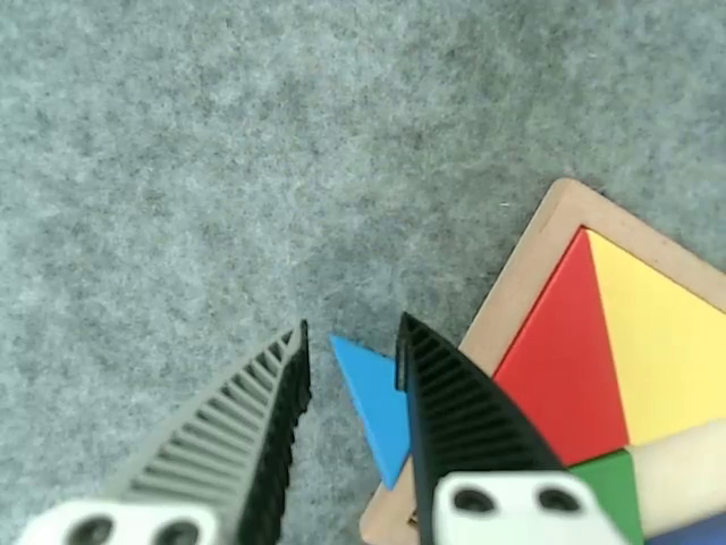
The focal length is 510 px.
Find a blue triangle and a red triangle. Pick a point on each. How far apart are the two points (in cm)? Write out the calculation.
Blue triangle: at (369, 374), depth ≈ 14.4 cm
Red triangle: at (556, 371), depth ≈ 14.7 cm
Gap across the image ≈ 5.4 cm
Depth gap = 14.7 - 14.4 = 0.3 cm
Total distance = √(gap across the image² + depth gap²) = √(5.4² + 0.3²) = 5.4 cm
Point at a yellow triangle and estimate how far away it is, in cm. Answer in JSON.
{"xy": [666, 334], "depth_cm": 15.1}
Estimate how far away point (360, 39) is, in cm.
14.4
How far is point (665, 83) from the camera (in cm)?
15.7
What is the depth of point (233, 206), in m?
0.143
